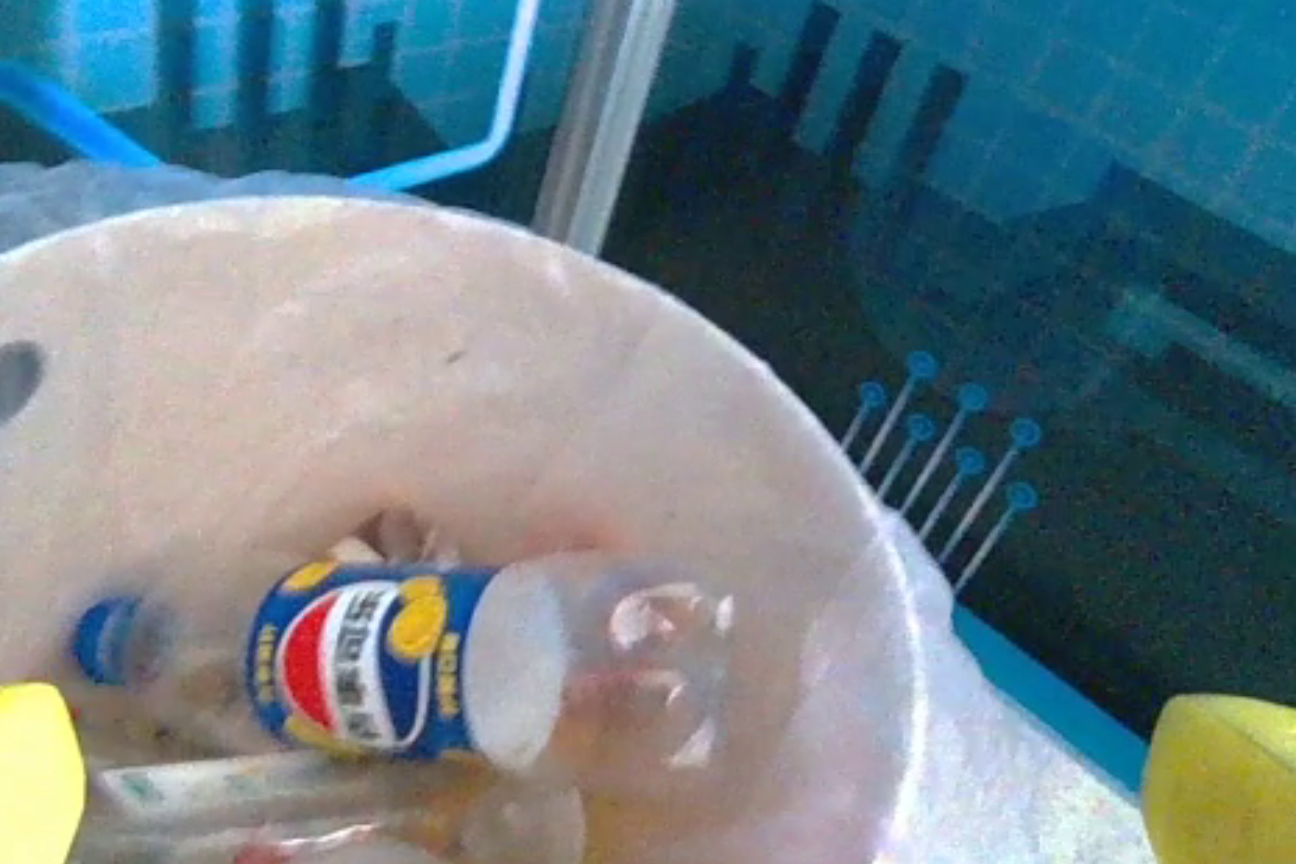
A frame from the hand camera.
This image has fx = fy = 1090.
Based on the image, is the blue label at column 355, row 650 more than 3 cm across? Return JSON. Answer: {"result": true}
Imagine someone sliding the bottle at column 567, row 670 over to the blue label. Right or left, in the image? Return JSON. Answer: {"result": "left"}
